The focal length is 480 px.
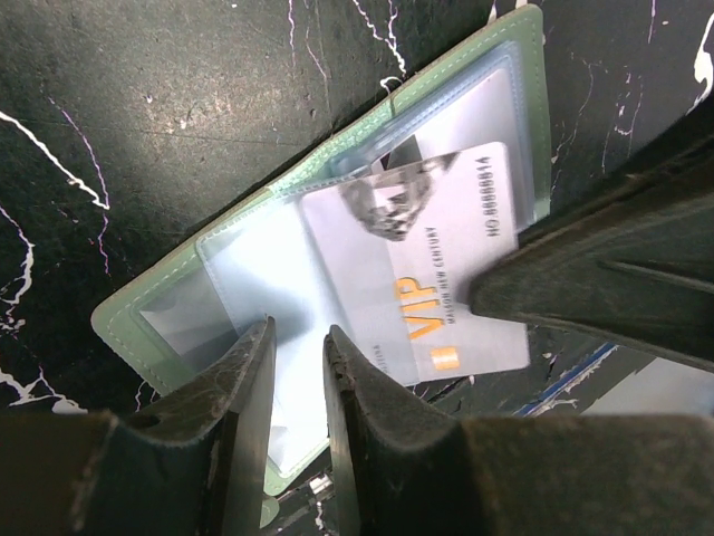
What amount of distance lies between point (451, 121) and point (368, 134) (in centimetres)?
2.7

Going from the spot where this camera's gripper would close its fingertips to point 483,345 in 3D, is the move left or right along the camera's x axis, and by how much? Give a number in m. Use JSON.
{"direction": "right", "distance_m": 0.060}

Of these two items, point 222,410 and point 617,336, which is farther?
point 617,336

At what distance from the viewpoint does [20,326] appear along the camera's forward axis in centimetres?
10.5

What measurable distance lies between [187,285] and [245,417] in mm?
48

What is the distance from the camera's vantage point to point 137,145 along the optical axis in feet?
0.34

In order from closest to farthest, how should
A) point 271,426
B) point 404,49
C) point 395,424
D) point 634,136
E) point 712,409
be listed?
1. point 395,424
2. point 404,49
3. point 271,426
4. point 634,136
5. point 712,409

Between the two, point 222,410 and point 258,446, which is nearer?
point 222,410

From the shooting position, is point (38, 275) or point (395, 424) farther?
point (38, 275)

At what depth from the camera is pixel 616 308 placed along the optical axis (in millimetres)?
142

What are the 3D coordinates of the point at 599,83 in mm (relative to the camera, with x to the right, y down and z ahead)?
(97, -74, 205)

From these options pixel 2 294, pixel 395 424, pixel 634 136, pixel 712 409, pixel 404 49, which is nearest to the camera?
pixel 395 424

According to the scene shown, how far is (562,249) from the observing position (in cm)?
13.3

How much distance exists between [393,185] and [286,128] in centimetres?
3.2

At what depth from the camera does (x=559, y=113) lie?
0.20 m

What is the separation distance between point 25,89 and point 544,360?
0.28 metres

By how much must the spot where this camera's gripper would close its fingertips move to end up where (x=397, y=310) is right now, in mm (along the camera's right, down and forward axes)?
(32, -5, 10)

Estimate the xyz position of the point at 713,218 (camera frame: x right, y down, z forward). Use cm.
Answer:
(8.3, -1.2, 12.3)

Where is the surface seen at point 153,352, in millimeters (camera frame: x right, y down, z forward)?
(-57, 24, 129)

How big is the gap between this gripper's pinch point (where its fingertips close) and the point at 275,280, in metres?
0.02

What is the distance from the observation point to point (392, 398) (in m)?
0.09

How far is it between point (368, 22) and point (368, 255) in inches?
2.47

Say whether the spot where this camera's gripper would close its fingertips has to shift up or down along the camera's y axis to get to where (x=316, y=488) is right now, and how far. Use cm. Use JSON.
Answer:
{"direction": "down", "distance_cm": 8.0}

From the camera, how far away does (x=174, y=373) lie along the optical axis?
5.31 inches

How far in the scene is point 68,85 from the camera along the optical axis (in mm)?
92

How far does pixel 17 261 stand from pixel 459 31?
0.446 ft

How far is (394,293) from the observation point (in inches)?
6.02
